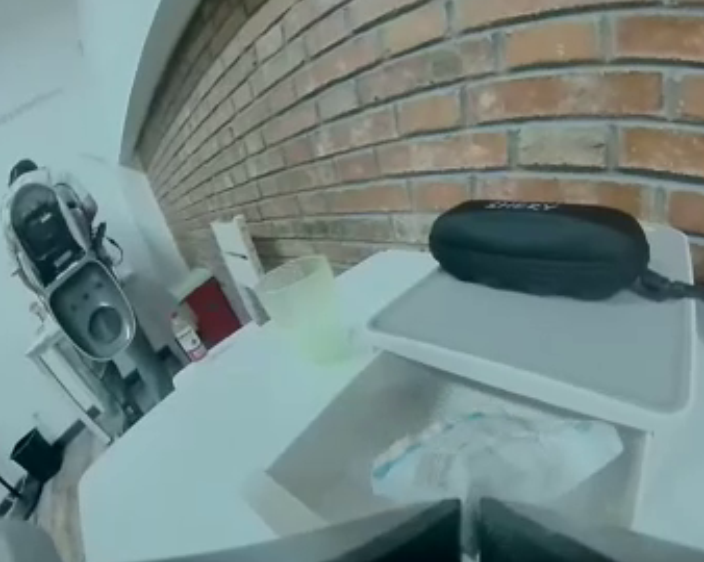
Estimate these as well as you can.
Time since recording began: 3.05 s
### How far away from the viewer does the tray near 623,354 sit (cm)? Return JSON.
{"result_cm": 11.0}

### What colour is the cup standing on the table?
The cup is a pale, see-through yellow-green.

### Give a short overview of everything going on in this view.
A white table stands beside a brick wall, holding a pale cup, an open container with a crumpled plastic packet inside, and a grey-topped lid with a dark zip-up style case on it. In the background on the left there is a piece of robot-like equipment, along with a bottle and a red object. The tips of a dark gripper show at the bottom edge.

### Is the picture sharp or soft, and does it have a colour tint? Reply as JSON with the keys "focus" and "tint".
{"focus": "soft", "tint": "bluish-green"}

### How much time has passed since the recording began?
3.05 s

